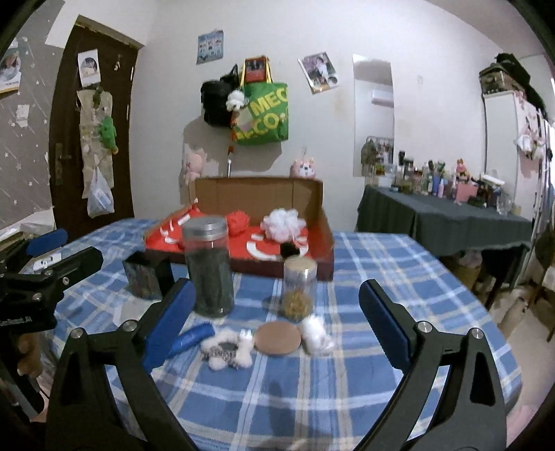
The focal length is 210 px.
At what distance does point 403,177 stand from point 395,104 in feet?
1.791

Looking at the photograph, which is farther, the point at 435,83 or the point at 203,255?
the point at 435,83

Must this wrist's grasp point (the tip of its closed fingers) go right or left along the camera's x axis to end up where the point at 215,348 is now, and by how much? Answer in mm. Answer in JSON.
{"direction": "left", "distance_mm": 66}

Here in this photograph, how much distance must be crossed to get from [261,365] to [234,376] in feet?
0.105

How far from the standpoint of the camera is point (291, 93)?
122.4 centimetres

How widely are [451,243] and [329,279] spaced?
2.564 ft

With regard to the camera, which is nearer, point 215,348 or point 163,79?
point 215,348

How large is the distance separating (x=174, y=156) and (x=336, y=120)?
117.9 cm

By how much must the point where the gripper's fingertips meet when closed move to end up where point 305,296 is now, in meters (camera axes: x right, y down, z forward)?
(0.035, 0.056, 0.122)

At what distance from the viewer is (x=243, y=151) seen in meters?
1.371

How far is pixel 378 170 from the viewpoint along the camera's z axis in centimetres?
126.8

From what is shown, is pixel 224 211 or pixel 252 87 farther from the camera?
pixel 252 87

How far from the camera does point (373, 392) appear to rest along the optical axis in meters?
0.142

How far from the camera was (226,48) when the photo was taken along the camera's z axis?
44.99 inches

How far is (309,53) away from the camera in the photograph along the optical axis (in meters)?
1.119

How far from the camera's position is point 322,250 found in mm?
401

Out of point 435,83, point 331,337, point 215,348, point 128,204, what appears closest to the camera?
point 215,348

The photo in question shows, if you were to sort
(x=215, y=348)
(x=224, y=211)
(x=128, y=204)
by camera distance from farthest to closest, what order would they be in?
(x=128, y=204) > (x=224, y=211) > (x=215, y=348)

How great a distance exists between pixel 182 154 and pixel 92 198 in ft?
2.405

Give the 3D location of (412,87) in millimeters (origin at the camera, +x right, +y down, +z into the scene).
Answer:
(993, -975, 1093)

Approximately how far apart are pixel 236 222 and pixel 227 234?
0.884 feet

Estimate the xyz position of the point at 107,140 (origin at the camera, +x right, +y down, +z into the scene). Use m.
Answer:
(-1.178, -0.566, 1.074)

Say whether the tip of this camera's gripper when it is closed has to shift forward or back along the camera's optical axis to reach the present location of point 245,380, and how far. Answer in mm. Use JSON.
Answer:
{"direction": "forward", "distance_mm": 39}

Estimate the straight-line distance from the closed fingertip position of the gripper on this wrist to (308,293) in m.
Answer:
0.139

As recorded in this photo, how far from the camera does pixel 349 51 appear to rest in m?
1.076

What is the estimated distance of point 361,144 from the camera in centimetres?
127.9

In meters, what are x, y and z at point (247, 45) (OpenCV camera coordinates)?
(-0.200, -1.239, 1.130)
